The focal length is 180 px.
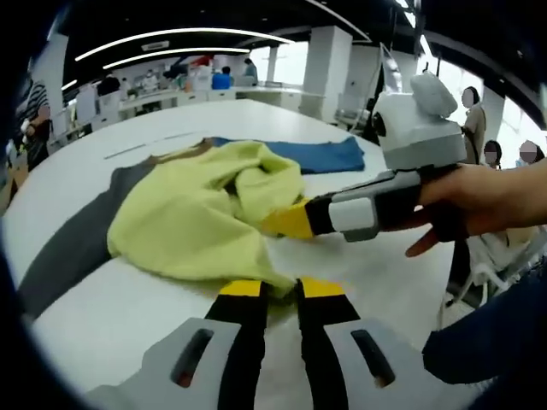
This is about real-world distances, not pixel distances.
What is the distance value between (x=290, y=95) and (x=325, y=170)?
293.7 centimetres

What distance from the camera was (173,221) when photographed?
13.0 cm

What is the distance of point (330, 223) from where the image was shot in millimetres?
131

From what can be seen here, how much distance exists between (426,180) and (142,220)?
0.23 metres

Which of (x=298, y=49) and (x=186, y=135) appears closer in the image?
(x=186, y=135)

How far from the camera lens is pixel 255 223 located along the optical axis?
0.569 feet

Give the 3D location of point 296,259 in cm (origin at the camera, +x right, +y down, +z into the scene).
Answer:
(1.3, 5.1, 15.5)

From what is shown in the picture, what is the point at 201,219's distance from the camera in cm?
13.4

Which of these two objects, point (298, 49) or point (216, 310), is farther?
point (298, 49)

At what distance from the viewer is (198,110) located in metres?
0.66

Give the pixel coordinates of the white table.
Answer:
(111, 307)

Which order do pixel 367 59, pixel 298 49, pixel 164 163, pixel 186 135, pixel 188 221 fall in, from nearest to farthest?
pixel 188 221 < pixel 164 163 < pixel 186 135 < pixel 367 59 < pixel 298 49

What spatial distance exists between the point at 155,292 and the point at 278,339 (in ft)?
0.33

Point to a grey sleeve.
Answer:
(68, 248)

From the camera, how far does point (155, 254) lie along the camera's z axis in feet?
0.40

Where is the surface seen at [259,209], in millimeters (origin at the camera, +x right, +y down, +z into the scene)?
(-21, 8, 176)

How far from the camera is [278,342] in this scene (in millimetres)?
95

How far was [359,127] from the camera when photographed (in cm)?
225.0

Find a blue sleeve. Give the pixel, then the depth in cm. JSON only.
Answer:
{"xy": [316, 154], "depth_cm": 35.2}

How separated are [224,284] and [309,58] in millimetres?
4864
